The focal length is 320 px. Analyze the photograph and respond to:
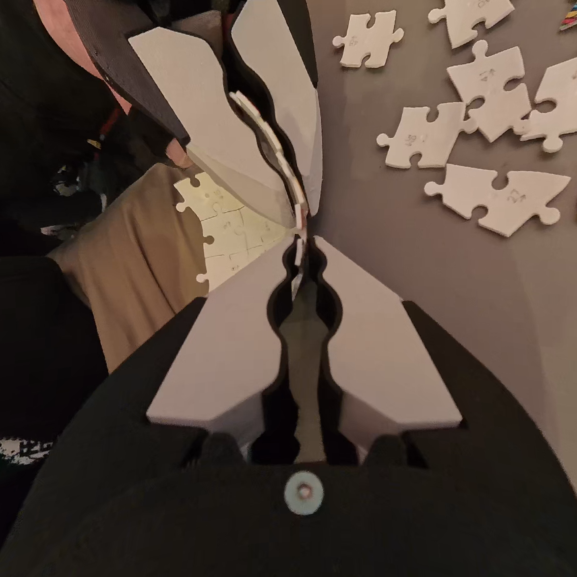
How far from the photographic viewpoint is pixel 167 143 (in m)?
0.154

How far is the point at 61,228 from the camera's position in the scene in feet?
4.992

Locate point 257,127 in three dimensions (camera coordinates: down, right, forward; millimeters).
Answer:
(-71, -13, 137)

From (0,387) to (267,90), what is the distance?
0.811 feet

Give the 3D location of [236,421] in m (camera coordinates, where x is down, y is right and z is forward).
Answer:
(0.026, -0.010, 0.068)

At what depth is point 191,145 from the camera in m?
0.125

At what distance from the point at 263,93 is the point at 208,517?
0.474ft

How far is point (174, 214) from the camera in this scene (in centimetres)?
30.5

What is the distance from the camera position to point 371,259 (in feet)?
0.483

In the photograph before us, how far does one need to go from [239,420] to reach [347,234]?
11.0 centimetres

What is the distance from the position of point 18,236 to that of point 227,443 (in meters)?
0.461

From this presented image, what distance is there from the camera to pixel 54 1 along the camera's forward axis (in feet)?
0.517

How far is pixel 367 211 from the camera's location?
0.494 ft

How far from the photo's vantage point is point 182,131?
0.404ft

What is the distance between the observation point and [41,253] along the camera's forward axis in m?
0.426

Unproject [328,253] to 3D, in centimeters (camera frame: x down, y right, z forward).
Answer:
(-1.4, 1.5, 11.6)

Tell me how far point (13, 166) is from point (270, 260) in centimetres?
29.1
